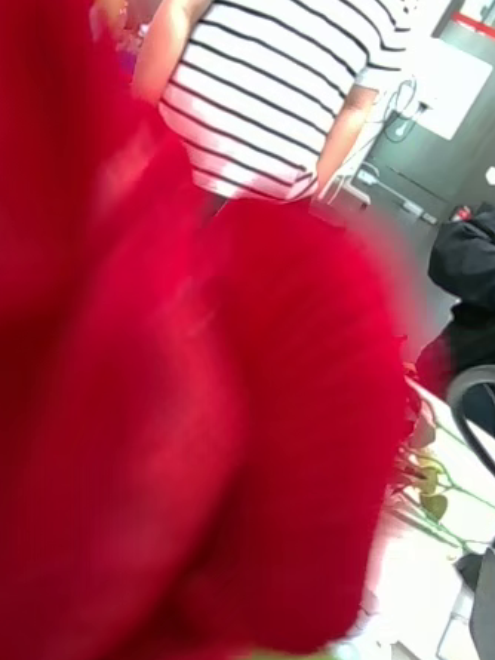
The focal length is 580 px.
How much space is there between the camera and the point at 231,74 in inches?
39.85

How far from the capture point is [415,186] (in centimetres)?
498.6

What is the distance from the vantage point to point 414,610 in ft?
1.97

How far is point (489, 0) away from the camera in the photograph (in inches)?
178.92

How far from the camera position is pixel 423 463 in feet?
2.42

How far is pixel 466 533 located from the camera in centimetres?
73.5

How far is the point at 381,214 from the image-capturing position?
5.10 metres

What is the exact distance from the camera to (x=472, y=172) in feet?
16.02

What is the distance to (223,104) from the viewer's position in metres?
1.03
